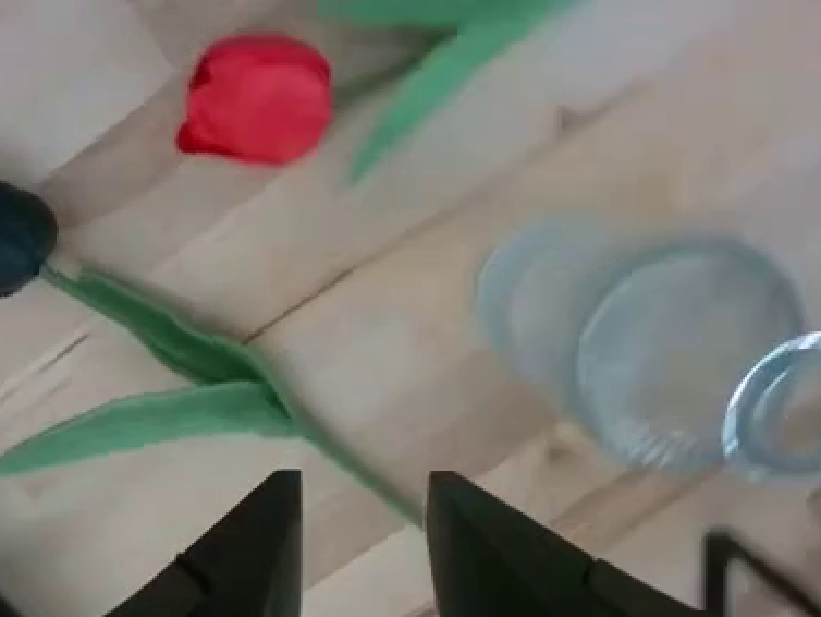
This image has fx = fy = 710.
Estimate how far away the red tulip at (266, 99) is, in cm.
21.3
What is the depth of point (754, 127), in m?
0.24
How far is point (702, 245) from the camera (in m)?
0.25
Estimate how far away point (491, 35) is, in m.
0.23
